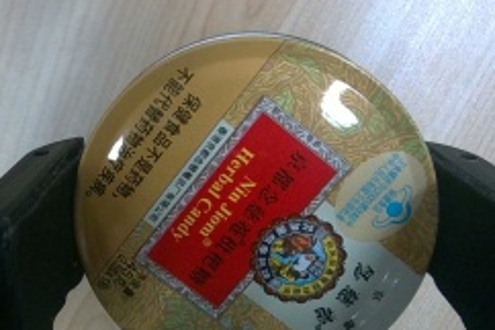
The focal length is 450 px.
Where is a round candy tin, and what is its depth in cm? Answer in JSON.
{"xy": [258, 210], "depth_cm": 8.1}
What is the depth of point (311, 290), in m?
0.084
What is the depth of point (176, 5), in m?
0.151
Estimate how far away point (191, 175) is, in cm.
8.1
